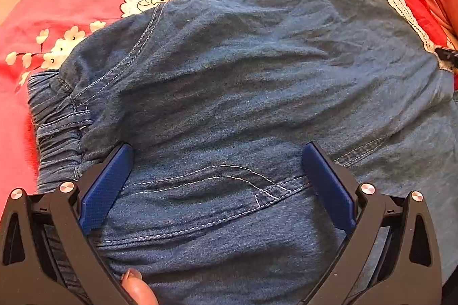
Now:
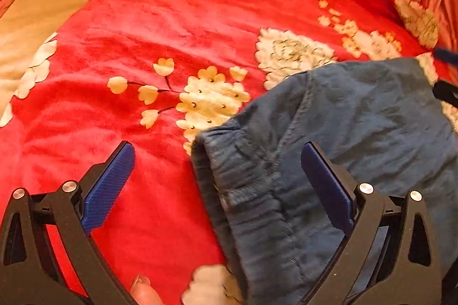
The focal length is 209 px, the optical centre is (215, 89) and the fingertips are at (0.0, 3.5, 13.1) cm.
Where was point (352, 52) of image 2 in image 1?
out of view
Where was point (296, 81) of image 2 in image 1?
[142, 16]
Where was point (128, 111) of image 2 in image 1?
[16, 77]
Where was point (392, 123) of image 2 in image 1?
[317, 50]
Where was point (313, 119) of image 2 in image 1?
[149, 51]
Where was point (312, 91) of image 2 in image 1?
[156, 21]
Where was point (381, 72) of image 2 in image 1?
out of view
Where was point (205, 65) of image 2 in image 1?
[70, 26]
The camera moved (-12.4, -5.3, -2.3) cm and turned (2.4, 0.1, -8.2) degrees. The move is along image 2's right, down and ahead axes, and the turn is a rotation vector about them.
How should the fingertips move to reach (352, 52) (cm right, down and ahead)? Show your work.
Match in image 1: out of view, so can't triangulate
Estimated depth ~ 24.7 cm
Right of the camera ~ 19.4 cm
Down from the camera ~ -5.3 cm
Offset = (right, down, depth) - fingertips = (19.4, -5.3, 24.7) - (0.0, 3.5, 13.1) = (19.4, -8.8, 11.6) cm
Between the fingers? no
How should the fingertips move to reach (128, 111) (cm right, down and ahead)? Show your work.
Match in image 1: (16, 77)
Lens distortion: too large to triangulate
Estimated depth ~ 15.3 cm
Right of the camera ~ -6.8 cm
Down from the camera ~ 1.7 cm
Offset = (right, down, depth) - fingertips = (-6.8, 1.7, 15.3) - (0.0, 3.5, 13.1) = (-6.8, -1.8, 2.2) cm
Between the fingers? no
